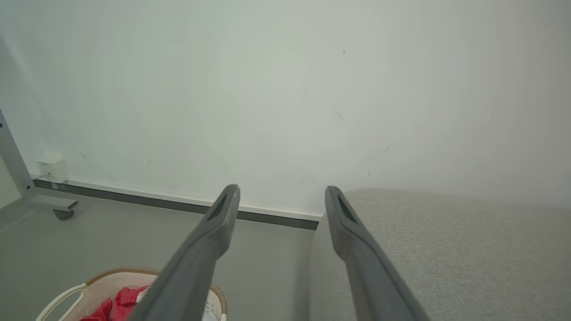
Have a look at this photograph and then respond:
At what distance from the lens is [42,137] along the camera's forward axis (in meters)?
0.785

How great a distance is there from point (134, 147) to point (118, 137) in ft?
0.199

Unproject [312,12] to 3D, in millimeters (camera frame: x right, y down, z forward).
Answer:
(69, -409, 526)

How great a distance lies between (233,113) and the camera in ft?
2.182

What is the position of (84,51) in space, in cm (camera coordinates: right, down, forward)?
(-60.3, -38.2, 62.5)

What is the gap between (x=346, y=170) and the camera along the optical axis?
0.713 metres

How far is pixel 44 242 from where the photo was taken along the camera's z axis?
66.6 cm

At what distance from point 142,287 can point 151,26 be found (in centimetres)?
66.6

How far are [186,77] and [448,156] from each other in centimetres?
82.5

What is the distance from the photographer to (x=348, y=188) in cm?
74.1

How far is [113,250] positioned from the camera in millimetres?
671

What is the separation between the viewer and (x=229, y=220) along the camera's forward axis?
9.2 cm

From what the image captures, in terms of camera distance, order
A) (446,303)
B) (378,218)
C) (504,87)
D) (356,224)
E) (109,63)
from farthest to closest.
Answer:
(109,63) > (504,87) > (378,218) > (446,303) > (356,224)

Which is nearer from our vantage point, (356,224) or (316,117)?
(356,224)

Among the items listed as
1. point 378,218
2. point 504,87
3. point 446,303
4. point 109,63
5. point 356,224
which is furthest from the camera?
point 109,63

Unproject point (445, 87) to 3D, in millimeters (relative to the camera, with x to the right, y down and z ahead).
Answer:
(433, -243, 563)

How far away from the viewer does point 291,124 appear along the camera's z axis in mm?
660

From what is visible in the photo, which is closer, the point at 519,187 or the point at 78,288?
the point at 78,288

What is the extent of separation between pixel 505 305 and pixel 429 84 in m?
0.541

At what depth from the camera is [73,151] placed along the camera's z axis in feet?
2.624

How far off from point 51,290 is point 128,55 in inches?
26.86

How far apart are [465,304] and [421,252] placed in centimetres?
7.9

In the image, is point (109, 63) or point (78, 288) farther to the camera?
point (109, 63)
